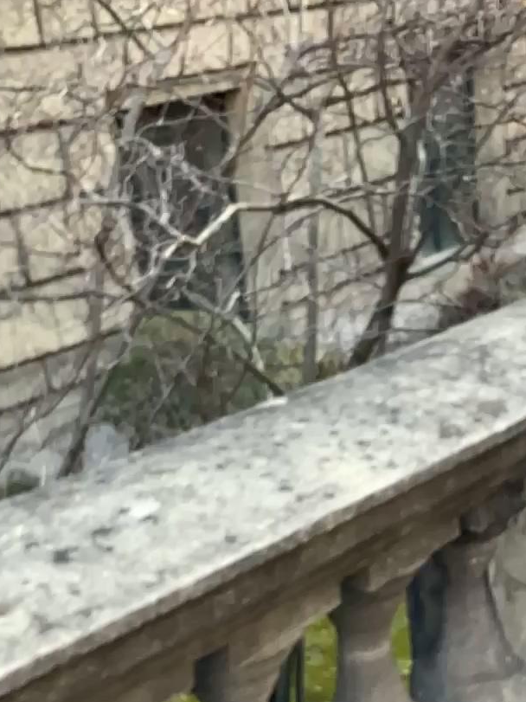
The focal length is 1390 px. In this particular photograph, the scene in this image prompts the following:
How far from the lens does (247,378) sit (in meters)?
2.46

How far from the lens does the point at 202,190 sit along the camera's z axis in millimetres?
2268

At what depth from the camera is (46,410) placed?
2.30 metres

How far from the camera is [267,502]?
147 centimetres

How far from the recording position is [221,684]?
161 cm

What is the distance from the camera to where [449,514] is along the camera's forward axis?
5.83ft

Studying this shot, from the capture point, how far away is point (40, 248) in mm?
2373

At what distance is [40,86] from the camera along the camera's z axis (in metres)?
2.44

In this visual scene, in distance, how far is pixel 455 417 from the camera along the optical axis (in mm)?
1686
